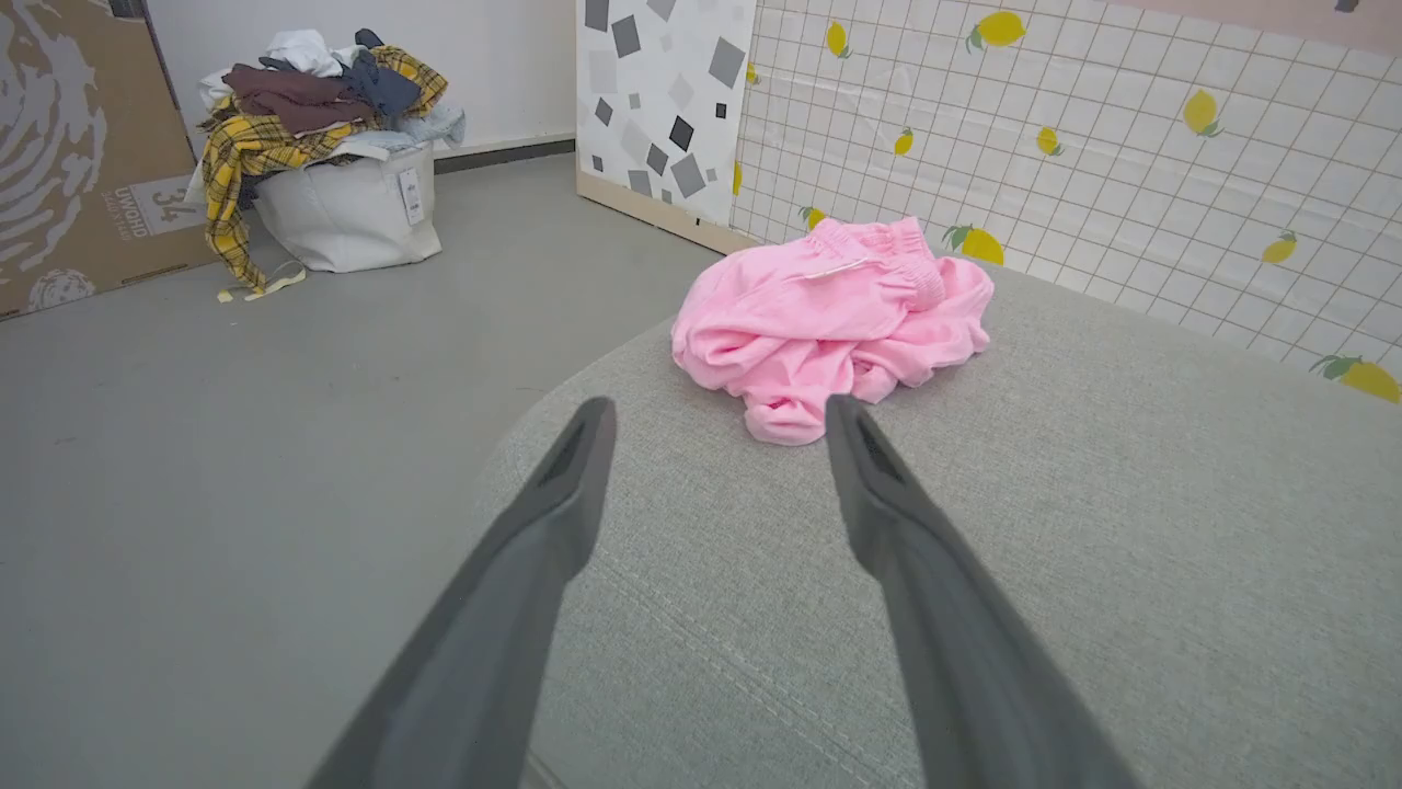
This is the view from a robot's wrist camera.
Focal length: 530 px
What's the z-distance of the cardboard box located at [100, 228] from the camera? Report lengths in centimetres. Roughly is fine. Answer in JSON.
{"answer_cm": 99}
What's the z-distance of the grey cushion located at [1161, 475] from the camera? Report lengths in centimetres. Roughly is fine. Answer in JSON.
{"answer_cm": 28}
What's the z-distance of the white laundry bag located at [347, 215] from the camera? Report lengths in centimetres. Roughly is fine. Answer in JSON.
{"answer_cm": 107}
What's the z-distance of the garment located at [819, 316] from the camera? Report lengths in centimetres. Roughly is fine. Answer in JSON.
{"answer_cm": 30}
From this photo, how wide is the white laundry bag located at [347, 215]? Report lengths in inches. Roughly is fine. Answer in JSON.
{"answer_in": 9}
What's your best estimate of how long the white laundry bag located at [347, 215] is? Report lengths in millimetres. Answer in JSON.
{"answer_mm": 336}
